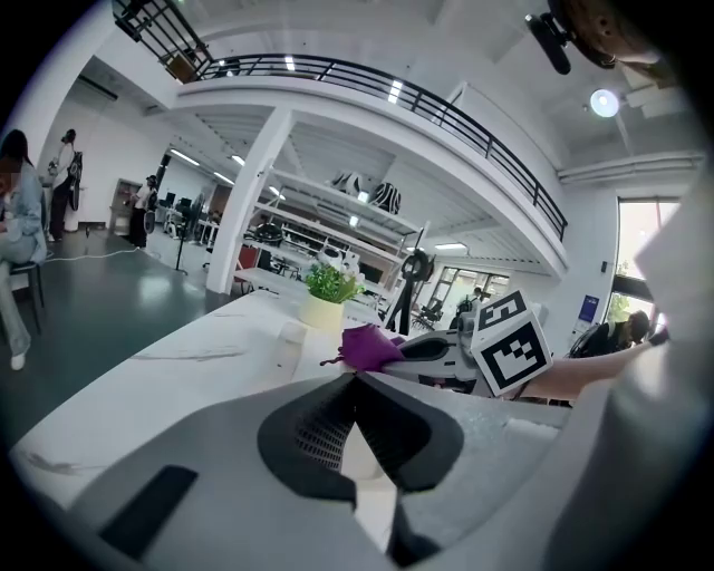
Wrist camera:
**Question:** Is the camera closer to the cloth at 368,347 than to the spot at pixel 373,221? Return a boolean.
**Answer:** True

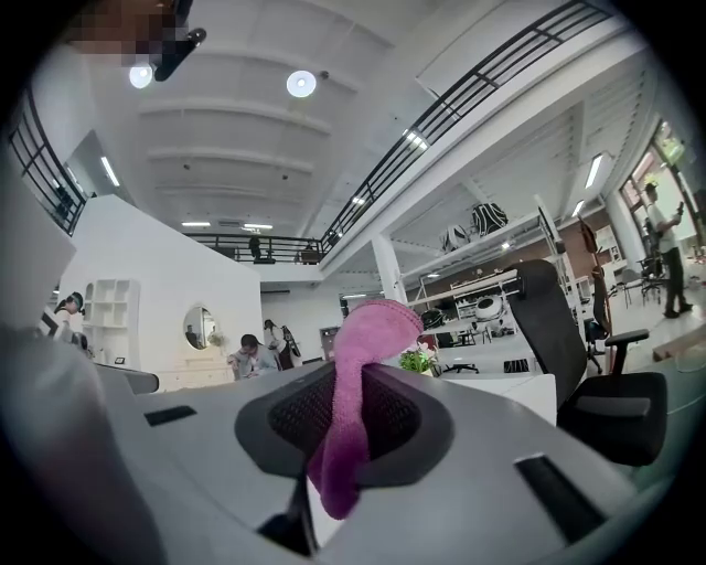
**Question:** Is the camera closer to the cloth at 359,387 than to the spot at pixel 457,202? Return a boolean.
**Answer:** True

